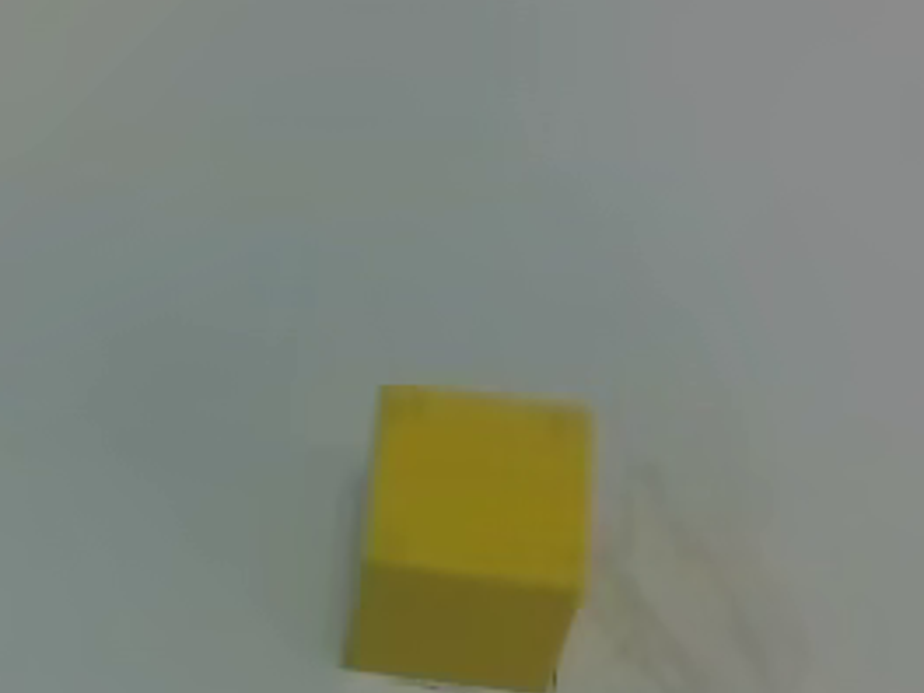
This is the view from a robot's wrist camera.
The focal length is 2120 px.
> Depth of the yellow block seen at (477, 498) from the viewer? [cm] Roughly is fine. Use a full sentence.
The depth of the yellow block seen at (477, 498) is 31 cm.
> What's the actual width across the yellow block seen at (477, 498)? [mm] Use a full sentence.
The yellow block seen at (477, 498) is approximately 32 mm in width.
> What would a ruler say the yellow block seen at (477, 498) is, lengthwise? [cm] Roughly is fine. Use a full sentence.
A ruler laid along the yellow block seen at (477, 498) would read about 5 cm.
